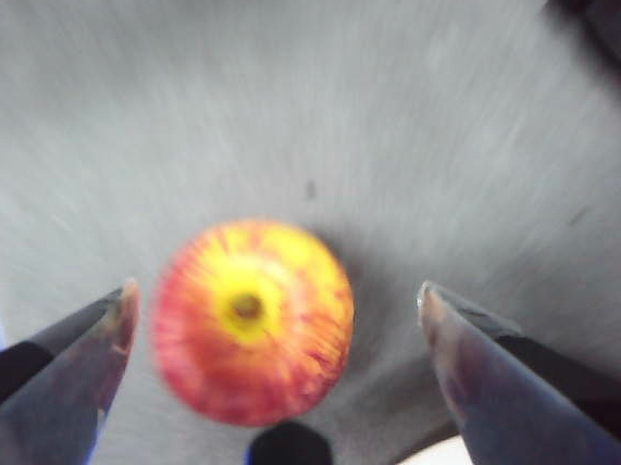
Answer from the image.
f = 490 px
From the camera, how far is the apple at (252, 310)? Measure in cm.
15.5 cm

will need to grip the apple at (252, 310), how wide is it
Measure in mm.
66 mm

